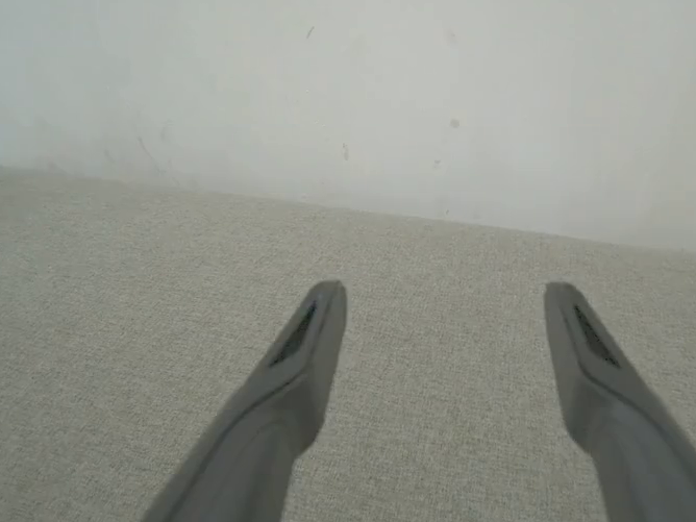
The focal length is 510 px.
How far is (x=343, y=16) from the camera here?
0.50 m

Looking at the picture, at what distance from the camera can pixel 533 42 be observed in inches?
17.81

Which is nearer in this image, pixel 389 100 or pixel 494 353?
pixel 494 353

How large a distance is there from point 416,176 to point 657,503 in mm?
538

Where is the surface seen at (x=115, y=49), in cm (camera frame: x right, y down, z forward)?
(-25.9, -23.8, 61.7)

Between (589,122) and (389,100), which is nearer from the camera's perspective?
(589,122)

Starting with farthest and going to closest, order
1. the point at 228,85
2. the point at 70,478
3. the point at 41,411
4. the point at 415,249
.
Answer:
the point at 228,85
the point at 415,249
the point at 41,411
the point at 70,478

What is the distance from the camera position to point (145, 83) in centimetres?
63.0

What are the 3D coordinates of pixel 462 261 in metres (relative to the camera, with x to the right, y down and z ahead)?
(0.086, 0.001, 0.385)

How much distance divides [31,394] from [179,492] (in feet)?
0.88

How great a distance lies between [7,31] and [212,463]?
0.75m

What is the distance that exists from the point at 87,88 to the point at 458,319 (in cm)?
56.3

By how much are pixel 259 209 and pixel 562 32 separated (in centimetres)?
31.9

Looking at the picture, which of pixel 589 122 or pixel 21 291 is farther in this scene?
pixel 589 122

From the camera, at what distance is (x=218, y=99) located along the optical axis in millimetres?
610

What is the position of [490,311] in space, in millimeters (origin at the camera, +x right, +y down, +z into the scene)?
(92, 33, 329)

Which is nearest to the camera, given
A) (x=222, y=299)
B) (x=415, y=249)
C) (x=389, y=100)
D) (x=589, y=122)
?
(x=222, y=299)

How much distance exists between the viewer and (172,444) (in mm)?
263

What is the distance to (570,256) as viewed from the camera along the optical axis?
1.290 ft

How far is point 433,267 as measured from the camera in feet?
1.24

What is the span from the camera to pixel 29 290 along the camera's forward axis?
37.0 centimetres

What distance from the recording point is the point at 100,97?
2.178 ft

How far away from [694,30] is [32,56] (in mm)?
723
